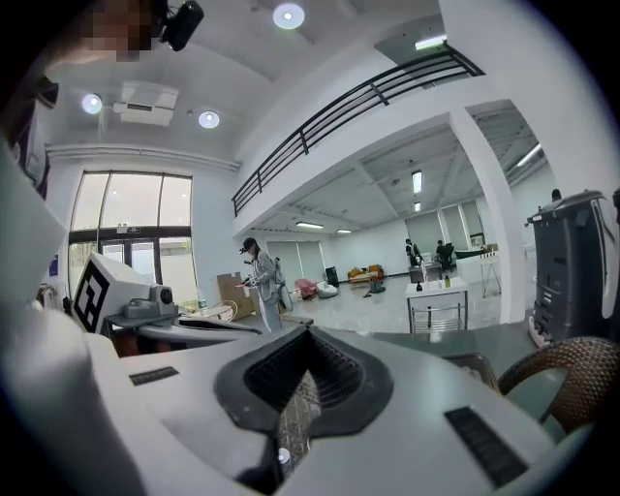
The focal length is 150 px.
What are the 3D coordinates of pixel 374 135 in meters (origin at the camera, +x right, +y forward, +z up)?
(0.779, 1.417, 1.463)

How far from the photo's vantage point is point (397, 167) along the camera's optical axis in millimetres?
2362

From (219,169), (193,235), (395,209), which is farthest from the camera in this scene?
(395,209)

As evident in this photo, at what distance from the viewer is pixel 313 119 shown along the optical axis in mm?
2083

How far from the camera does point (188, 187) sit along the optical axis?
3336 millimetres

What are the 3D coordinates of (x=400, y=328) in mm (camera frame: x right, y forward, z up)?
(1438, 1984, -1191)

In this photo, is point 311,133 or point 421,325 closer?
point 421,325

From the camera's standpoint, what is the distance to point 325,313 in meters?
3.70

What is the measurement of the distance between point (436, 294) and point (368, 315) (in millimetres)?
1914

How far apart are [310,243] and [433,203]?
5.34 meters

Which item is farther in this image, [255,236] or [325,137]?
[255,236]

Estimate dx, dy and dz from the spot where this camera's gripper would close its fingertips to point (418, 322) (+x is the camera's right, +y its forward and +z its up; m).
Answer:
(1.643, 1.719, -0.979)

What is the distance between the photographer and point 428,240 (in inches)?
191.65

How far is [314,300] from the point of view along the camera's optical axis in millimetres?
5236

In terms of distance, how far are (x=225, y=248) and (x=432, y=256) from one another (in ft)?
24.17

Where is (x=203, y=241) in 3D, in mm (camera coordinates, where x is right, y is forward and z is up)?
(-2815, 3357, 339)

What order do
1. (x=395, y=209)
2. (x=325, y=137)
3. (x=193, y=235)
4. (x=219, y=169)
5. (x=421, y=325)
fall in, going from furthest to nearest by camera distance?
(x=395, y=209) > (x=219, y=169) > (x=193, y=235) > (x=325, y=137) > (x=421, y=325)

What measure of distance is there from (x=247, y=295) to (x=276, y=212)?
247.5cm

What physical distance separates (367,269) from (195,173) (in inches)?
293.09

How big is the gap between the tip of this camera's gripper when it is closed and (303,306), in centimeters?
495.8

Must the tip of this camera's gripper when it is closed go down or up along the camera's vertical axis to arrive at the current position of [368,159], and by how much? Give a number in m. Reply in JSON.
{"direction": "up", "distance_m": 1.659}

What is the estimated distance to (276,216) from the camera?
3.88m

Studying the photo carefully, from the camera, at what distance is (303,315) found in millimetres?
3846

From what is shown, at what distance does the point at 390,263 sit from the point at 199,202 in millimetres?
7257

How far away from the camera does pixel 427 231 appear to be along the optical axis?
4.83m

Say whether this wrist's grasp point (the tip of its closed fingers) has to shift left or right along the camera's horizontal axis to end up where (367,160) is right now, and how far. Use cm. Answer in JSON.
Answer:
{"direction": "right", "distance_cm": 97.0}
